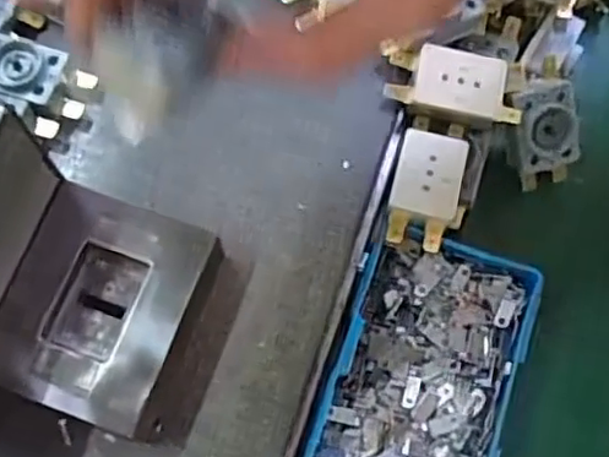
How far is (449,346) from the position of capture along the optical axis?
31.2 centimetres

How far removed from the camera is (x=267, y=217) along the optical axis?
311 mm

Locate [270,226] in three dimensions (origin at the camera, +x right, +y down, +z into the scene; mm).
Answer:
(-14, -1, 310)

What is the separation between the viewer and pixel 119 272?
0.28 metres

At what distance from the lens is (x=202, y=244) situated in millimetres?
285

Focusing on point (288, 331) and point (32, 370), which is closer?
point (32, 370)

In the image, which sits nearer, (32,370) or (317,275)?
(32,370)

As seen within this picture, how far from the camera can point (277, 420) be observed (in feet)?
0.94

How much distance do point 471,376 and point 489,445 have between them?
2.8cm

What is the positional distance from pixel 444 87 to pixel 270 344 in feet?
0.43

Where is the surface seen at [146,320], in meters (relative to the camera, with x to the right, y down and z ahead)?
(-0.058, 0.034, 0.272)

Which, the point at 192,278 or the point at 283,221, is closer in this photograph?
the point at 192,278

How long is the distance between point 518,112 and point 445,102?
34 millimetres

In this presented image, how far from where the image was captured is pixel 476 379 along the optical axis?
1.007 feet

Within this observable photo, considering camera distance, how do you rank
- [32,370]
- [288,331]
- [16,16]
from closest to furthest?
[32,370], [288,331], [16,16]

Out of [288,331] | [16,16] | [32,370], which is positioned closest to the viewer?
[32,370]

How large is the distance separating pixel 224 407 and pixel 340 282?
0.07 m

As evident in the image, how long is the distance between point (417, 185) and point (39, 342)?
0.529ft

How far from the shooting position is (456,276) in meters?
0.32

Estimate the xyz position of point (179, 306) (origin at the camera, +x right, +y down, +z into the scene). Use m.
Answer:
(-0.047, 0.029, 0.276)

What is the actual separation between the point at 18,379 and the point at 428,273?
0.17 m

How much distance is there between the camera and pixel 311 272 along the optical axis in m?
0.30

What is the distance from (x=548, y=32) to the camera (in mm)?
351
